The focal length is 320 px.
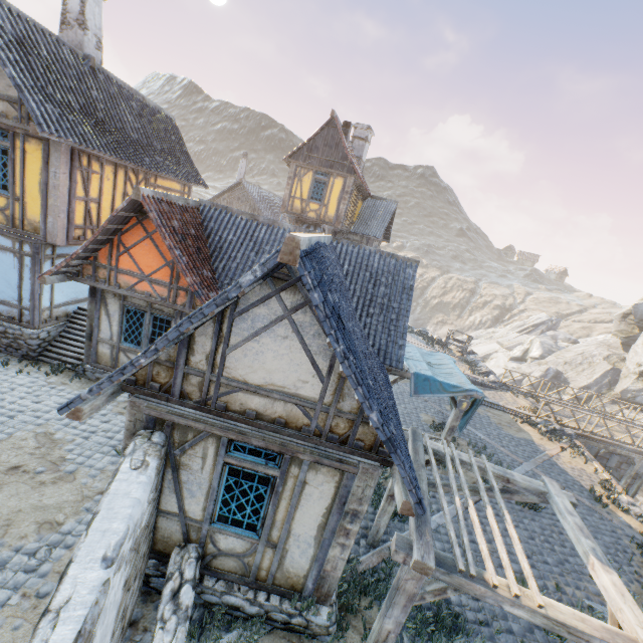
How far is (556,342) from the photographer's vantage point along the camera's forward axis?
45250mm

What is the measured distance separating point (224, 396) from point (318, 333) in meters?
1.83

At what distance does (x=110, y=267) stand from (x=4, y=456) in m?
5.07

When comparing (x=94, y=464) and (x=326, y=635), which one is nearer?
(x=326, y=635)

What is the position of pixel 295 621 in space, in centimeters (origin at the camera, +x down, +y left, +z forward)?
(514, 44, 551)

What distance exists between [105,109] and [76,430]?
35.7 feet

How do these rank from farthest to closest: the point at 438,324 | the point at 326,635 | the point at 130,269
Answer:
the point at 438,324 → the point at 130,269 → the point at 326,635

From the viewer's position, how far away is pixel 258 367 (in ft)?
16.0

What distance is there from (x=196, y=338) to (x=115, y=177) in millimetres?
10117

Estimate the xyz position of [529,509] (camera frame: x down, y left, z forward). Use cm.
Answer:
(606, -670, 1034)

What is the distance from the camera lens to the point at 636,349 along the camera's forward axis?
3266cm

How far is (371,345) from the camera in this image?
375 inches

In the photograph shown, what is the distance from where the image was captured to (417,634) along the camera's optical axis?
6.06 meters

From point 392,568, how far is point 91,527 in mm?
6301

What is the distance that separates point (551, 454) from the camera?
14.2 m

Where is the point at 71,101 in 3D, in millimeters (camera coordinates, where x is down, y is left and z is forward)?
(-6620, 7529, 9695)

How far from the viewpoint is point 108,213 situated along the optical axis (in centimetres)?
1159

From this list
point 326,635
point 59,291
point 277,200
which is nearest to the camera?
point 326,635

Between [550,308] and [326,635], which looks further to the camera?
[550,308]

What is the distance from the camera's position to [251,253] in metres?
10.4

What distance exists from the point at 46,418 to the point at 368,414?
9.21 m

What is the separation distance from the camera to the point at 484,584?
4.04 metres

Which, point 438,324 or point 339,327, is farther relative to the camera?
point 438,324
